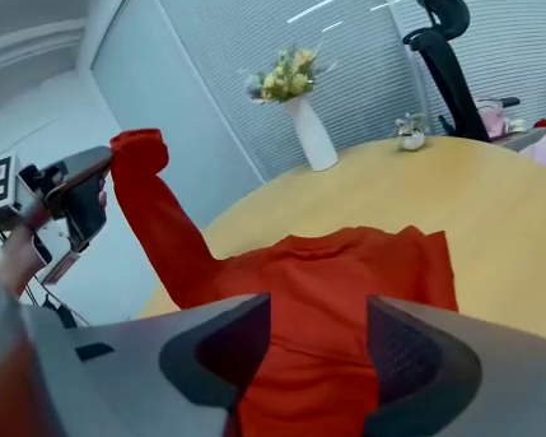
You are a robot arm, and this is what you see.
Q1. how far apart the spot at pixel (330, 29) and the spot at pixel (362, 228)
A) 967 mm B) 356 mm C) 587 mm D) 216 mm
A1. A

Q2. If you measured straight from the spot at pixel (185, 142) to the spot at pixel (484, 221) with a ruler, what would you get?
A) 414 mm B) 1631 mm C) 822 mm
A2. B

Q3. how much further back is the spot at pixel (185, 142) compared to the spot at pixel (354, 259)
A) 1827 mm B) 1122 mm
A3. B

